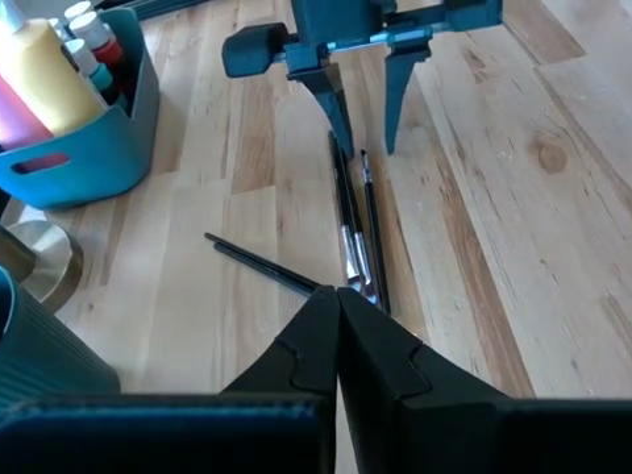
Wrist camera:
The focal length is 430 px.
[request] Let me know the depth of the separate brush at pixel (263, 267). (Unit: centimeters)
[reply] The separate brush at pixel (263, 267) is at a depth of 29cm.
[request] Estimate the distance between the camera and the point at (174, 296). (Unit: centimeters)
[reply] The camera is separated from the point at (174, 296) by 30cm.
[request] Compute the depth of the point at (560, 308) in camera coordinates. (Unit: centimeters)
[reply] In this image, the depth of the point at (560, 308) is roughly 24cm.
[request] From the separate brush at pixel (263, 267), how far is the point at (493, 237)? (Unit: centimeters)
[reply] As the crow flies, the separate brush at pixel (263, 267) to the point at (493, 237) is 15cm.
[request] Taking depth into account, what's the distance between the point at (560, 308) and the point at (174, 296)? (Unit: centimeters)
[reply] The real-world distance between the point at (560, 308) and the point at (174, 296) is approximately 24cm.
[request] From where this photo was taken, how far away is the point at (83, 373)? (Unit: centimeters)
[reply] In this image, the depth of the point at (83, 373) is roughly 23cm.
